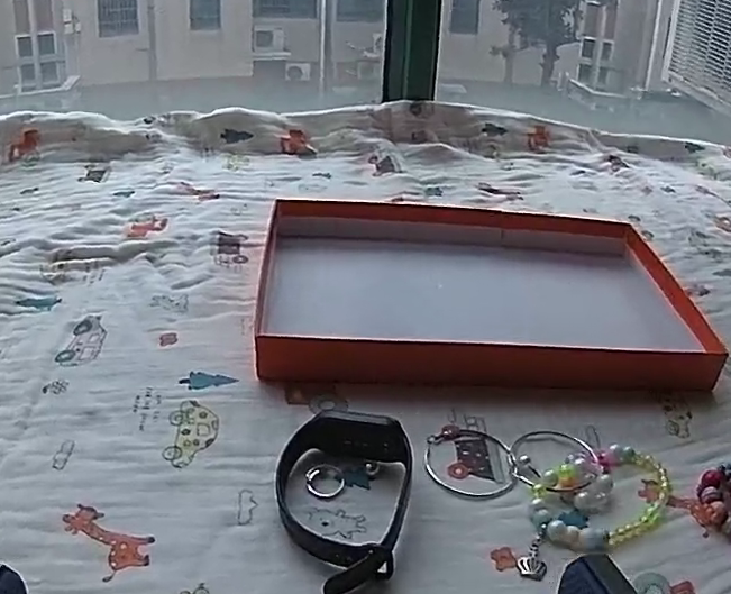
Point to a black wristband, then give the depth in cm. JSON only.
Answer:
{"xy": [347, 500], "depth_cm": 31.7}

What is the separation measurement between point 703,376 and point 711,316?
11.2cm

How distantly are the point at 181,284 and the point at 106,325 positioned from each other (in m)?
0.07

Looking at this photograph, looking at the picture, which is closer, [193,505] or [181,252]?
[193,505]

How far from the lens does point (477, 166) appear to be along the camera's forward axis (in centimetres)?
69.4

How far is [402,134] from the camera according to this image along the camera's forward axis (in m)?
0.71

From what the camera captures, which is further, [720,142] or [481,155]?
[720,142]

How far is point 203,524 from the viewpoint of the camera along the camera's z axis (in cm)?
29.6

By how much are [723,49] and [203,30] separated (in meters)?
0.66

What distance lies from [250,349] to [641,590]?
26.3 centimetres

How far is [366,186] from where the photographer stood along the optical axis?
0.64 metres

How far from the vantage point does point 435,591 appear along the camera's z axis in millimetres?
274

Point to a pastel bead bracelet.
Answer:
[599,500]

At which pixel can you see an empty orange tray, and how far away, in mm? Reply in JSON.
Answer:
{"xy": [484, 362], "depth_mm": 391}

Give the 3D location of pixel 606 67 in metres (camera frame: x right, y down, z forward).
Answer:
(0.300, -0.285, 0.784)

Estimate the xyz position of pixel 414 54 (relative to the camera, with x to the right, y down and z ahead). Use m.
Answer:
(0.056, -0.257, 0.700)

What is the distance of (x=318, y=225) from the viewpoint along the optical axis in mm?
544

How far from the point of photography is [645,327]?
469 millimetres

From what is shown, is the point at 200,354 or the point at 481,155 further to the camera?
the point at 481,155

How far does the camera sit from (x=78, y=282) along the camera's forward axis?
47.7cm
